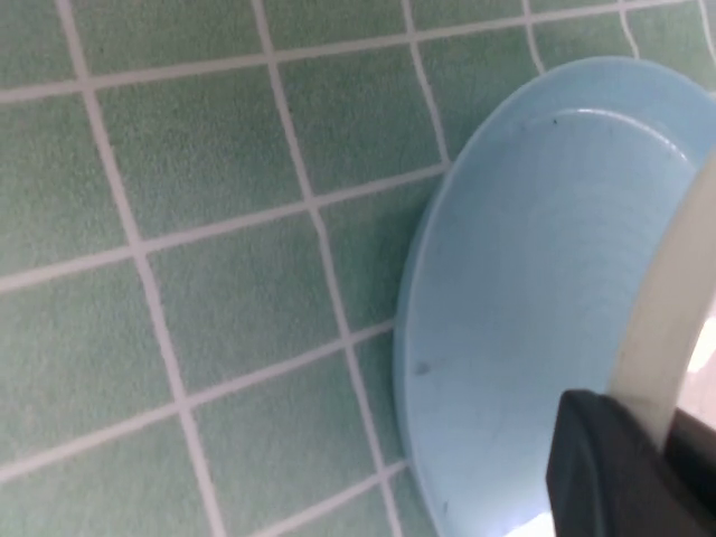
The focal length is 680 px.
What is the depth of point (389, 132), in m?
0.17
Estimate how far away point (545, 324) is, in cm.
19.3
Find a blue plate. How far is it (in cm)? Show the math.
Position in the image: (526, 303)
Endpoints: (425, 504), (624, 57)
Span in the image = √((624 - 425)² + (504 - 57)²) = 489 px
Physical span ≈ 14.0 cm
Depth = focal length × physical span / span in the image = 680 × 14.0 / 489 = 19.5 cm
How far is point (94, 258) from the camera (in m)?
0.14
